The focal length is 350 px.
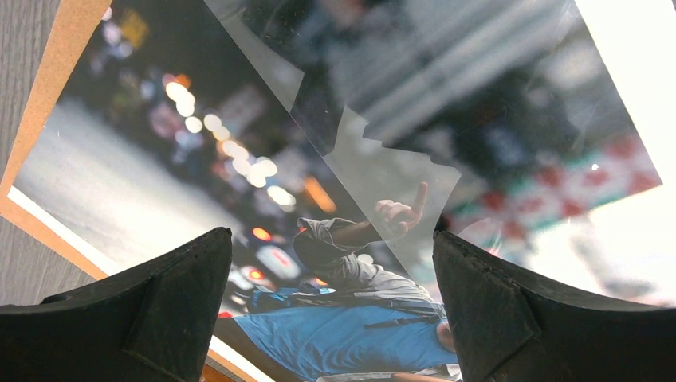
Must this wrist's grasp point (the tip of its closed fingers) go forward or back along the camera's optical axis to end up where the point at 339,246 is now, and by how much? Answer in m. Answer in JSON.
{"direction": "forward", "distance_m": 0.020}

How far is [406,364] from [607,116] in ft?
0.576

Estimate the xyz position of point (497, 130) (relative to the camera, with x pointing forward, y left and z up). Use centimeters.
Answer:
(11.7, -5.5, 2.1)

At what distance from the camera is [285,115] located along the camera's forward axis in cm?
13.5

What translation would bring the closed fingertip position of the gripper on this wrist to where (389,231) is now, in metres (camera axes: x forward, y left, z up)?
(0.007, -0.026, 0.000)

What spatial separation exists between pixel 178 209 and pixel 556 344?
0.173m

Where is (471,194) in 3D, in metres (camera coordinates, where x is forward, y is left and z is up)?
(0.135, -0.052, 0.000)

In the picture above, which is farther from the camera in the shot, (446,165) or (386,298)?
(386,298)

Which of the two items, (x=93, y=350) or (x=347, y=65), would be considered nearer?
(x=93, y=350)

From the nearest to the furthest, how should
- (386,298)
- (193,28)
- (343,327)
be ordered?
(193,28), (386,298), (343,327)

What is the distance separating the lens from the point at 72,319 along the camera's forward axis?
0.060 m

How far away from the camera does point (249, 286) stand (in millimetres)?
207

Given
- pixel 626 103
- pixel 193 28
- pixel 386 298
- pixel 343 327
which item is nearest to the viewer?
pixel 626 103

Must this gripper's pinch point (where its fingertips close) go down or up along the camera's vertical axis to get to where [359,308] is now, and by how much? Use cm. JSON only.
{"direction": "down", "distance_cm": 4.7}

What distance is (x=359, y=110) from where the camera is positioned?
0.412 ft

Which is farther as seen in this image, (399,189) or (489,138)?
(399,189)

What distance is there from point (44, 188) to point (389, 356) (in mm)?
230

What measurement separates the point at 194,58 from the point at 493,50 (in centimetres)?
10.5

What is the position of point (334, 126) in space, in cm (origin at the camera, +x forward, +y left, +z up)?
(13.2, 0.1, 2.5)

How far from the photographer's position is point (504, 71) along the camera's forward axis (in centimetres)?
10.6

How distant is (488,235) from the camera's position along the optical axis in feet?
0.471

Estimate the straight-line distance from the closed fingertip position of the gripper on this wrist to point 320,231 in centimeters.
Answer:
1.8

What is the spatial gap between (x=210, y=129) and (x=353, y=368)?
0.183m

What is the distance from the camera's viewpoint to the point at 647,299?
142 millimetres

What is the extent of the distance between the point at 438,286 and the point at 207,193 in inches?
4.83

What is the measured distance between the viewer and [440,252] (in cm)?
13.9

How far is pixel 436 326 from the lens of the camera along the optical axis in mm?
187
